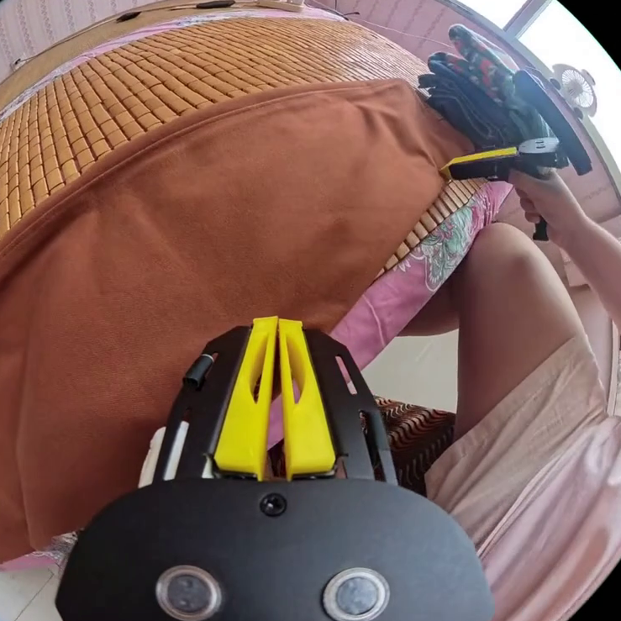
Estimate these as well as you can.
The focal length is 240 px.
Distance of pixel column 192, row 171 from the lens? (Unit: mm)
Approximately 172 mm.
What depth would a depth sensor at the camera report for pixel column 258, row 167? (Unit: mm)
Approximately 190 mm.
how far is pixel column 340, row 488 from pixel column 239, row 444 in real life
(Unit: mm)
Approximately 32 mm.
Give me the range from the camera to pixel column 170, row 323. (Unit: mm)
Approximately 138 mm.
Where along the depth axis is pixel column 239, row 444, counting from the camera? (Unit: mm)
Approximately 61 mm.
